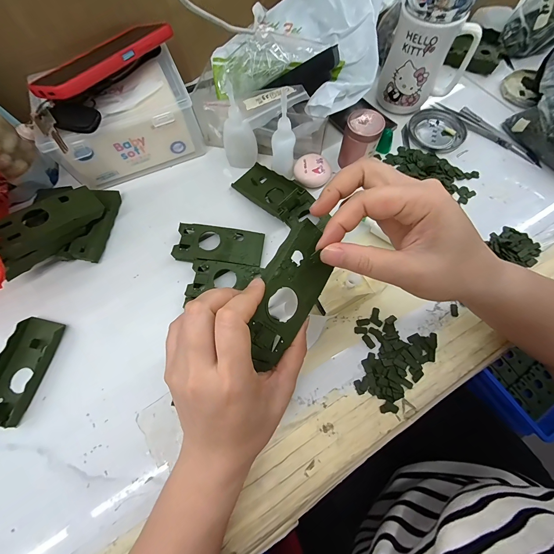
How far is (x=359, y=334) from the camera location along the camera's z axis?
301 millimetres

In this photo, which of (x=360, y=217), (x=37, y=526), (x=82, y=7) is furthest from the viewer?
(x=82, y=7)

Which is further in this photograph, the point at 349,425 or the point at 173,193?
the point at 173,193

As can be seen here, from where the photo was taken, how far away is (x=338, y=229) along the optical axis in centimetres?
18.0

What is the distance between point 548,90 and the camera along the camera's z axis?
0.376 metres

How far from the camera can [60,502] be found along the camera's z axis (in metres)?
0.253

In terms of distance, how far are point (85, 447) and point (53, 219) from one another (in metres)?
0.248

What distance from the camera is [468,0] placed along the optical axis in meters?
0.306

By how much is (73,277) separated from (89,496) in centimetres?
23.4

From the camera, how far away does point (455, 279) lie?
0.563 feet

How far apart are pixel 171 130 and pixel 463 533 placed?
50.0 cm

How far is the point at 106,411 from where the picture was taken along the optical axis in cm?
28.3

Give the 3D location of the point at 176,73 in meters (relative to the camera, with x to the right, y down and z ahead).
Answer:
(-0.126, -0.255, 0.342)

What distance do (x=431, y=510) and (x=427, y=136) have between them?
18.84 inches

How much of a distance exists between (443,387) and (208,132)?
44.3 cm

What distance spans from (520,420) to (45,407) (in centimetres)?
112.7

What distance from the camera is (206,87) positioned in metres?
0.376

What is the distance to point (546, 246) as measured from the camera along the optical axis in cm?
33.0

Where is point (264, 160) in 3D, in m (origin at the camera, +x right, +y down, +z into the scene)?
(-0.018, -0.168, 0.395)

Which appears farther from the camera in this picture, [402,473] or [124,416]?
[402,473]

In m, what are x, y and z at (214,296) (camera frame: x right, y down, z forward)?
(-0.040, 0.013, 0.175)

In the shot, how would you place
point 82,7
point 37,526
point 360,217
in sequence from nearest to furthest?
point 360,217
point 37,526
point 82,7

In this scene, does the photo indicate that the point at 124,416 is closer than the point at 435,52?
Yes
